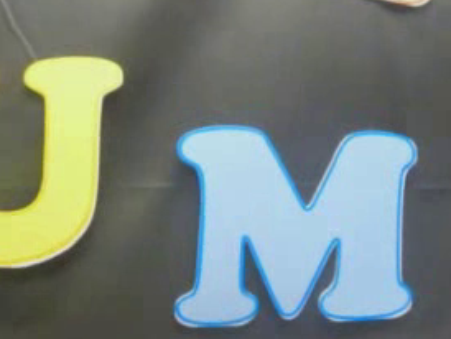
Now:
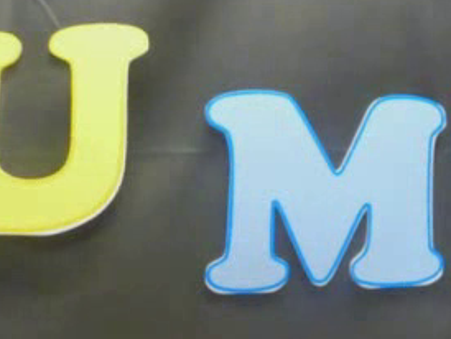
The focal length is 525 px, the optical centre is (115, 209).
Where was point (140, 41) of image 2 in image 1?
[115, 75]
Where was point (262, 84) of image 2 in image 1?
[235, 119]
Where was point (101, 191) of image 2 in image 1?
[72, 225]
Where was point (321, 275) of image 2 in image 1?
[290, 308]
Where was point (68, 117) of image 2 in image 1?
[41, 150]
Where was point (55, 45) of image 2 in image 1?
[30, 77]
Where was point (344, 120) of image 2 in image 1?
[316, 156]
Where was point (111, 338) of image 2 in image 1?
out of view
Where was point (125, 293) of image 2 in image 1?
[95, 325]
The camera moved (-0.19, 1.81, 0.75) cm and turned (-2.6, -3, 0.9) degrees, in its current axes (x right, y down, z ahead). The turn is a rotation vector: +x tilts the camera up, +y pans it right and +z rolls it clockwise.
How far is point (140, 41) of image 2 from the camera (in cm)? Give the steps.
Same point in image 1: (115, 75)
Lens distortion: too large to triangulate
Estimated depth ≈ 71.1 cm
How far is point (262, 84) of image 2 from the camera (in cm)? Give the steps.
Same point in image 1: (235, 119)
Lens distortion: too large to triangulate
Estimated depth ≈ 70.2 cm
